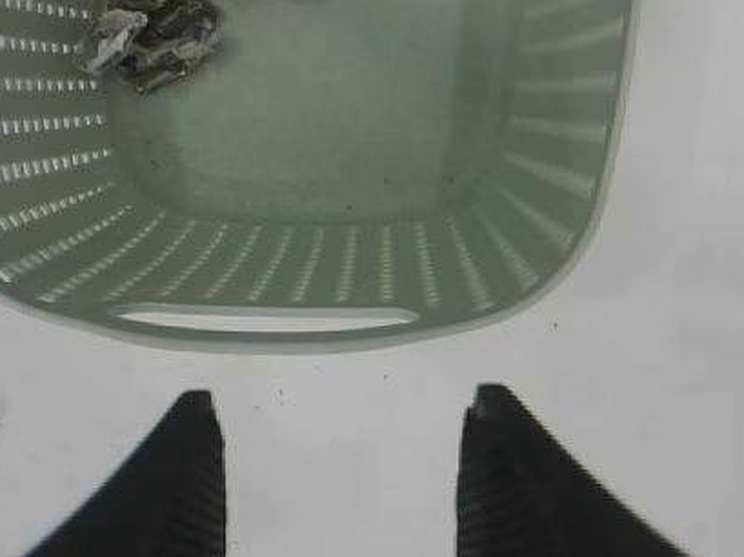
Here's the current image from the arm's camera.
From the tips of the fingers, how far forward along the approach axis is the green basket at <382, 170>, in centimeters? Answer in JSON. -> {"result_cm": 15.9}
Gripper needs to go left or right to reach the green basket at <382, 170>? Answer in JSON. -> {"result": "right"}
